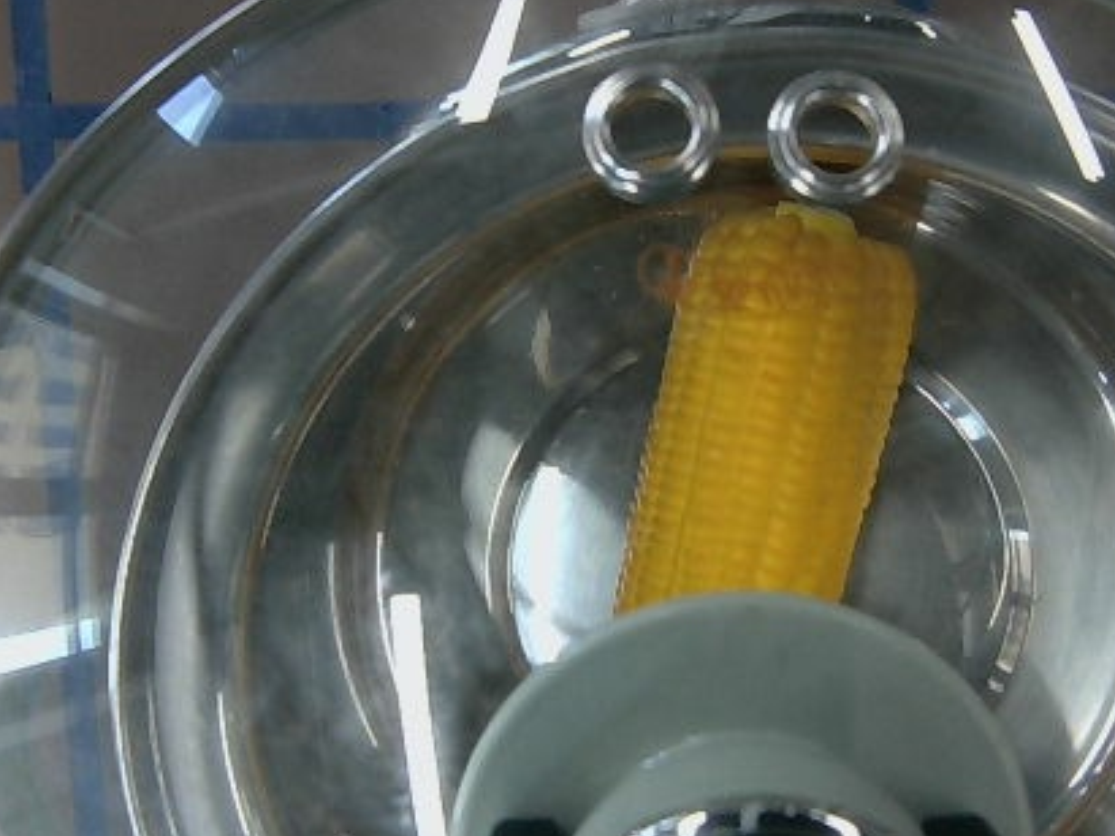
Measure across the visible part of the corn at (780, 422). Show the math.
Actual span ≈ 4.9 cm
Opposite edges: (656, 397), (885, 444)
Span in the image = √((885 − 656)² + (444 − 397)²) = 234 px
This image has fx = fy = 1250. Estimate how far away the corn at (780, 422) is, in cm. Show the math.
Distance from the camera = focal length × actual span / span in the image = 1250 × 4.9 / 234 = 26.2 cm
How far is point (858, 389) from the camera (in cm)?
25.5
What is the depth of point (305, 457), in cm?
23.2
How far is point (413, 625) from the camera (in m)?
0.26
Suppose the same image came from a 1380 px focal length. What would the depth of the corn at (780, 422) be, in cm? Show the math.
Distance from the camera = focal length × actual span / span in the image = 1380 × 4.9 / 234 = 28.9 cm
